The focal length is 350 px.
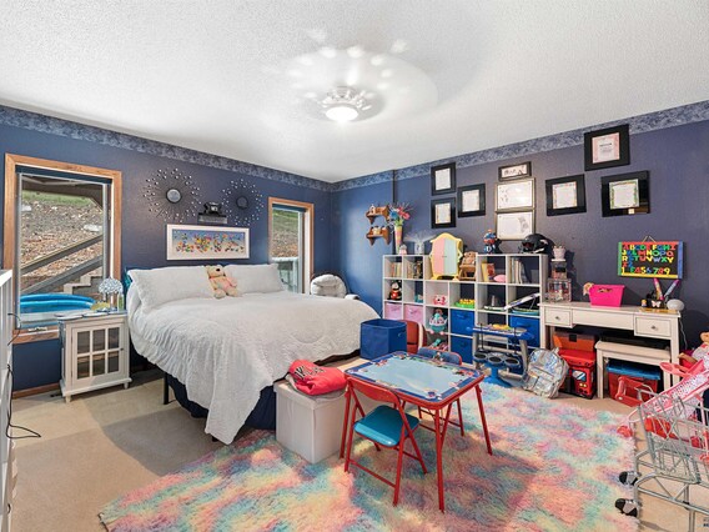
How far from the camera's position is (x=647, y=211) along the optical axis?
3.37 m

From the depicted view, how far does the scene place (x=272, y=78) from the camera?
98.5 inches

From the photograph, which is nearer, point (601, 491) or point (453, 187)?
point (601, 491)

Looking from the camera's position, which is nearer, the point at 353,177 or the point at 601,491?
the point at 601,491

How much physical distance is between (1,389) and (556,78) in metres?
3.57

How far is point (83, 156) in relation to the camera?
3.31m

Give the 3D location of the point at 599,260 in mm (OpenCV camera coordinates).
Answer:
(2443, -57, 3602)

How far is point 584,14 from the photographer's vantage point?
195cm

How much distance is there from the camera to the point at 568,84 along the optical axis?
2.71 meters

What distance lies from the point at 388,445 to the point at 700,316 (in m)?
3.16

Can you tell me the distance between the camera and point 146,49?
211 centimetres

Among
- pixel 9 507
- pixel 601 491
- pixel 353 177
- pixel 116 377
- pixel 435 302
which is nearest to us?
pixel 9 507

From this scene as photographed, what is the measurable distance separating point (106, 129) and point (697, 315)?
5778 mm

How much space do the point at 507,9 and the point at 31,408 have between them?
4.37m

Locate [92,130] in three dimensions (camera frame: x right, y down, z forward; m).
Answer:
(-2.63, -1.36, 3.35)

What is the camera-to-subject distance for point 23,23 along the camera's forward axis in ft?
6.09

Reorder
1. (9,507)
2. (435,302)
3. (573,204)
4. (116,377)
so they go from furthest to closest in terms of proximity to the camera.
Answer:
(435,302), (573,204), (116,377), (9,507)

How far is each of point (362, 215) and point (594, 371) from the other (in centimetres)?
355

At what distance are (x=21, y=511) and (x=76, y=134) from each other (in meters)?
3.18

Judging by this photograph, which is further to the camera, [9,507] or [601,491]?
[601,491]

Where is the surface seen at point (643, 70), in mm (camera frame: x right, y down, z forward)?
(2015, -1368, 2537)

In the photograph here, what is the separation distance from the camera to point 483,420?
224 cm

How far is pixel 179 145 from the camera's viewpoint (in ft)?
13.0
